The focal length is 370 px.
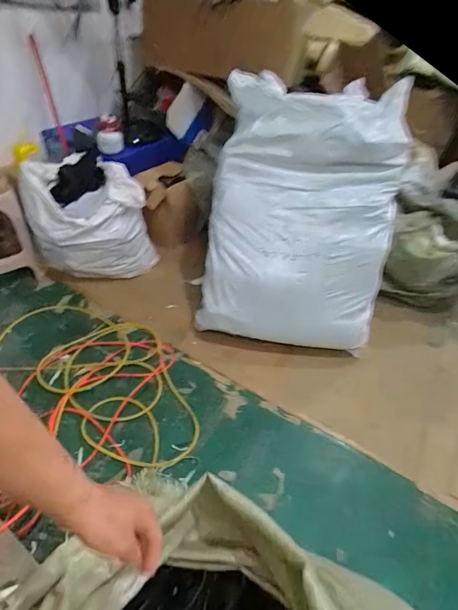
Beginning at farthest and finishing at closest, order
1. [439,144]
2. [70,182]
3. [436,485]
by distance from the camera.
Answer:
1. [439,144]
2. [70,182]
3. [436,485]

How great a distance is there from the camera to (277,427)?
1250 millimetres

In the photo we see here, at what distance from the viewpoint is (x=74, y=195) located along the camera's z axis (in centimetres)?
154.9

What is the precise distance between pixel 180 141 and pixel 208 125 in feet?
0.581

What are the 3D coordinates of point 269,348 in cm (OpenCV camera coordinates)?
(16.6, 17.7, 148.8)

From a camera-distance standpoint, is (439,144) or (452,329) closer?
(452,329)

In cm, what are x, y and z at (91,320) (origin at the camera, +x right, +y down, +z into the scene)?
(-58.3, 6.7, 155.4)

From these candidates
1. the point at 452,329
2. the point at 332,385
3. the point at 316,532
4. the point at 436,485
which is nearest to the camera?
the point at 316,532

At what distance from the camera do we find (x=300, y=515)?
1033mm

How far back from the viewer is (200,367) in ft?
4.625

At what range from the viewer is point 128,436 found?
1.181 m

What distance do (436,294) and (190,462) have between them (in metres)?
1.384

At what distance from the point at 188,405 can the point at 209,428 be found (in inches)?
4.39

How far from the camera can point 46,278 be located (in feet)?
5.432

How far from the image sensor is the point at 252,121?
151.5 cm

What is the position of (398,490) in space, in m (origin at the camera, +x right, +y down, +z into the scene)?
(0.514, 0.565, 1.115)

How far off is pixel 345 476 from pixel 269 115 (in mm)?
1280

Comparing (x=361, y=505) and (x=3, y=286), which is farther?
(x=3, y=286)

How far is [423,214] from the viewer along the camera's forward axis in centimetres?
181.8

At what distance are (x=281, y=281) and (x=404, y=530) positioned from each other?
876 millimetres

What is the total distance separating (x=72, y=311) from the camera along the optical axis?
1.573 metres

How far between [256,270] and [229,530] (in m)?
0.935
